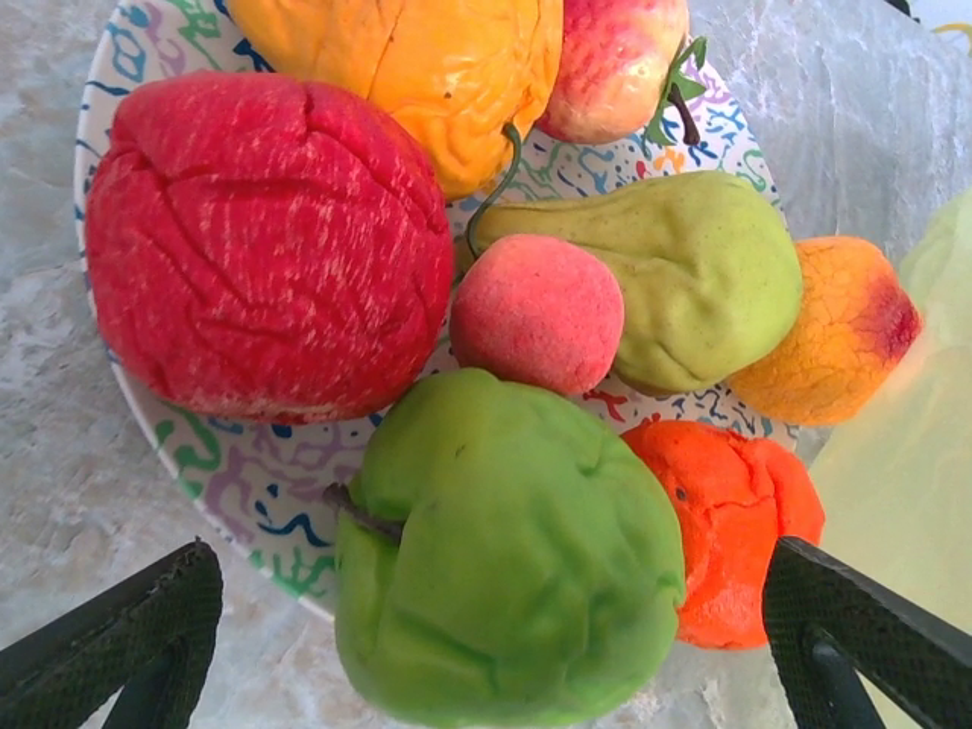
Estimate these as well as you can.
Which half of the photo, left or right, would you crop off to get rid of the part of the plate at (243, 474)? Left.
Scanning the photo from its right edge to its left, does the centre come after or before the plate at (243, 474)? Before.
